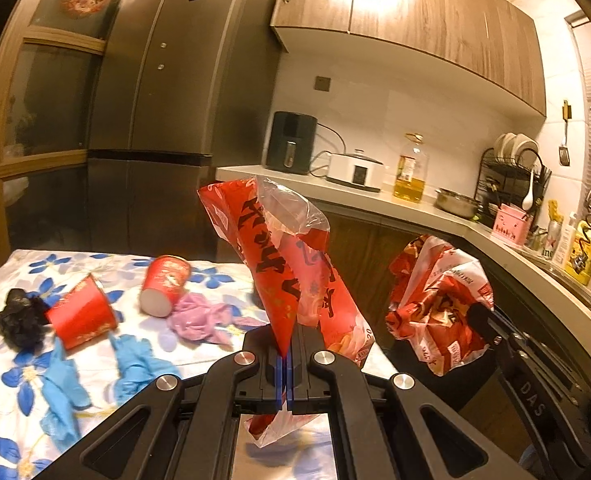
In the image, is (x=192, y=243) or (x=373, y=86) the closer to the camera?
(x=192, y=243)

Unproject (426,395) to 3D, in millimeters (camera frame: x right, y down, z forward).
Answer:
(41, 46, 58)

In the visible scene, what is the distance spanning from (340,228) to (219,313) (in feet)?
2.166

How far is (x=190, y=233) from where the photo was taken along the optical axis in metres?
0.883

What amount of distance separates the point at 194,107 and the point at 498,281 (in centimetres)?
112.1

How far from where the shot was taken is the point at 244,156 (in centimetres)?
114.7

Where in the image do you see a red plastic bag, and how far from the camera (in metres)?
(285, 266), 0.093 metres

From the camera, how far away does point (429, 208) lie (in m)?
1.001

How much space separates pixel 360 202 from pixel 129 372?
829 mm

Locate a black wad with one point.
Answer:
(18,319)

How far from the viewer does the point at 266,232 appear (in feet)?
0.320

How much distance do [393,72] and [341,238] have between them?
1.073m

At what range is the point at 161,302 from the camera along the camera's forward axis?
298 mm

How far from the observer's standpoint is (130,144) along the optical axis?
2.659ft

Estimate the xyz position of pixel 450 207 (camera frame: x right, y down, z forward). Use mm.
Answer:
(799, -172, 1124)

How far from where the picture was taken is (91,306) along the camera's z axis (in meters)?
0.215

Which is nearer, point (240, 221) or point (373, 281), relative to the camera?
point (240, 221)

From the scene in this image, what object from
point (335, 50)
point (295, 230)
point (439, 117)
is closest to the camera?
point (295, 230)

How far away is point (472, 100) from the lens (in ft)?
3.585
